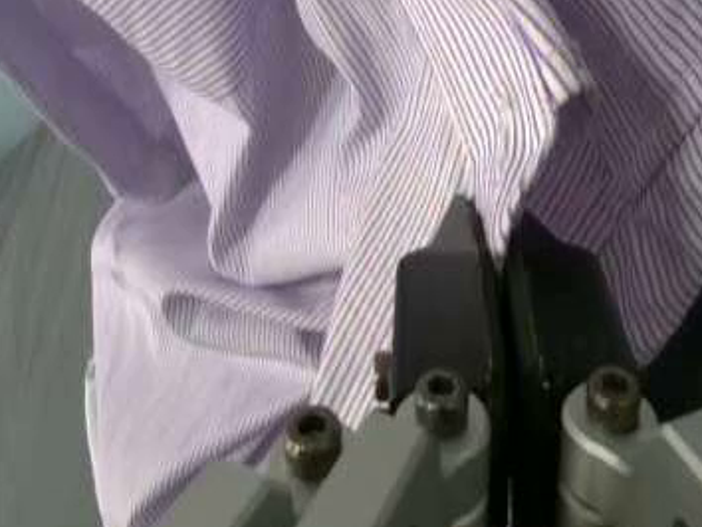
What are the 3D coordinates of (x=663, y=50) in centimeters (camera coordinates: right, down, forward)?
(7.6, -3.9, 14.8)

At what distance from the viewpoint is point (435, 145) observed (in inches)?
6.47

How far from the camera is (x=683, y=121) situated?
0.496ft

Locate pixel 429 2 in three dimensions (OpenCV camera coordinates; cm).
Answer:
(1.8, -4.5, 14.7)

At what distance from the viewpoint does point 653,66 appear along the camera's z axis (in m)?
0.150

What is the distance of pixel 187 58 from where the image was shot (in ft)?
0.748

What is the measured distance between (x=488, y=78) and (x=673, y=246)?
6.2cm

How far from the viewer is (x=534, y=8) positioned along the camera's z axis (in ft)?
0.422

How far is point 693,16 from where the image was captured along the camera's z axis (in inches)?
5.68

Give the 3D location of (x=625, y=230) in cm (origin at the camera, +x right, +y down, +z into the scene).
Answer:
(7.1, -0.6, 16.0)

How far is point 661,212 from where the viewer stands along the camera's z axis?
157 mm

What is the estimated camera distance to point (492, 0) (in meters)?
0.135

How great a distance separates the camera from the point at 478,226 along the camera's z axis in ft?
0.453
